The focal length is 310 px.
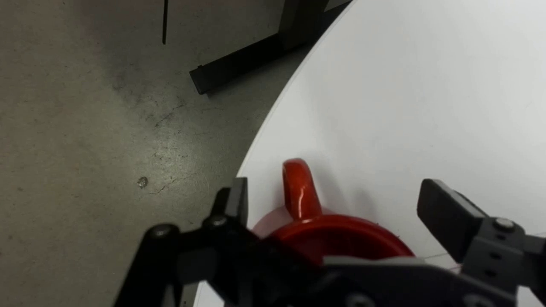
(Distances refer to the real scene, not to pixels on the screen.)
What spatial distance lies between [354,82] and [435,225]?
10.6cm

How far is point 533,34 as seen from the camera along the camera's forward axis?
219mm

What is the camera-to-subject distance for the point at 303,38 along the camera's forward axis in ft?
2.713

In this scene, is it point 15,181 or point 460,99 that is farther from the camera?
point 15,181

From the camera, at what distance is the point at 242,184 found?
0.147m

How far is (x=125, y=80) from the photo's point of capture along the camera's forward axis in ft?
2.997

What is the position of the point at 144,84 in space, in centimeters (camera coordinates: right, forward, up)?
(-37.6, 91.7, 20.4)

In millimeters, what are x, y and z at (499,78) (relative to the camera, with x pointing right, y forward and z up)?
(157, 218, 53)

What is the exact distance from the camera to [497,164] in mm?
218

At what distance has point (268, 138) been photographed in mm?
206

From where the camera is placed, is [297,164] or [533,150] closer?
[297,164]

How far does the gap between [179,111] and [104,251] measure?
0.463m

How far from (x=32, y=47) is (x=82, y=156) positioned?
0.338 m

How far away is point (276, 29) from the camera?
3.073 feet

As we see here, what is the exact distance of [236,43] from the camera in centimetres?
93.1

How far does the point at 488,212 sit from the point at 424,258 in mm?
56

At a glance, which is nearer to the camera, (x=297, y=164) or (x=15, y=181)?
(x=297, y=164)

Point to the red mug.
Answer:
[337, 238]
